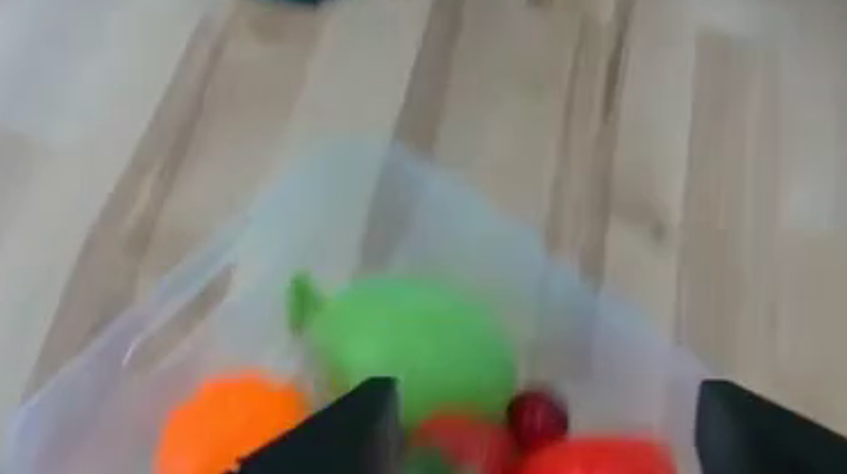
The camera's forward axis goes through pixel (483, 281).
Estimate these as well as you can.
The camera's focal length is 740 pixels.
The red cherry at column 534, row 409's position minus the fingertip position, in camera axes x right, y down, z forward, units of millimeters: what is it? (7, 24, 141)
